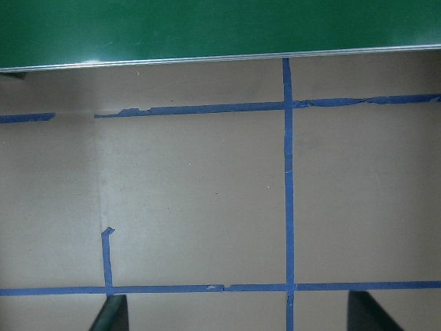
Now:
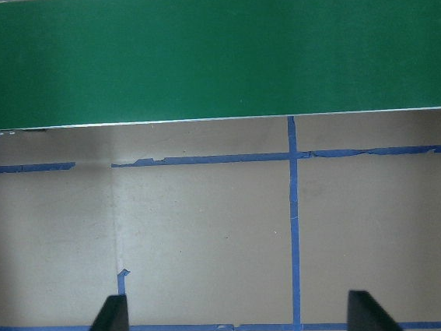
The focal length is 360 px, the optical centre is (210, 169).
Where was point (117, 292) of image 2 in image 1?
[101, 251]
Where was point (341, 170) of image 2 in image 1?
[339, 121]
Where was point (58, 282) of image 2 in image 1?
[39, 241]
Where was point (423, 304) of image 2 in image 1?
[423, 263]
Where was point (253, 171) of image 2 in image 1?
[245, 122]
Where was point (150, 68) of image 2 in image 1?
[133, 2]
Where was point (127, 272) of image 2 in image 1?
[112, 230]
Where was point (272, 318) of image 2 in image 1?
[265, 278]
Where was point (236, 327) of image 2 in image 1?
[226, 287]
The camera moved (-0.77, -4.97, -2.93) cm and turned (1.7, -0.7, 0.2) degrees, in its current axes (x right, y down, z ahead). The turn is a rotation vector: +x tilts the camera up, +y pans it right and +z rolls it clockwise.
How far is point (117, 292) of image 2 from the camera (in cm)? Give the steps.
In image 1: (101, 251)
Lens distortion: small
Without the rotation = (101, 251) rotated by (-1.7, 0.7, -0.2) degrees = (105, 262)
Disparity in y = 262 − 292 = -30 px
Pixels from centre = 262 − 169 = 93 px
Depth = (focal length × move down − pixels from centre × move ahead) ÷ disparity = (360 × (-4.97) − 93 × (-2.93)) ÷ (-30) = (-1789.2 − (-272.49)) ÷ (-30) = -1516.71 ÷ (-30) = 50.6 cm
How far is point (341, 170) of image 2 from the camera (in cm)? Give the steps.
In image 1: (339, 121)
Lens distortion: small
Without the rotation = (339, 121) rotated by (-1.7, 0.7, -0.2) degrees = (343, 131)
Disparity in y = 131 − 170 = -39 px
Pixels from centre = 131 − 169 = -38 px
Depth = (focal length × move down − pixels from centre × move ahead) ÷ disparity = (360 × (-4.97) − (-38) × (-2.93)) ÷ (-39) = (-1789.2 − 111.34) ÷ (-39) = -1900.54 ÷ (-39) = 48.7 cm
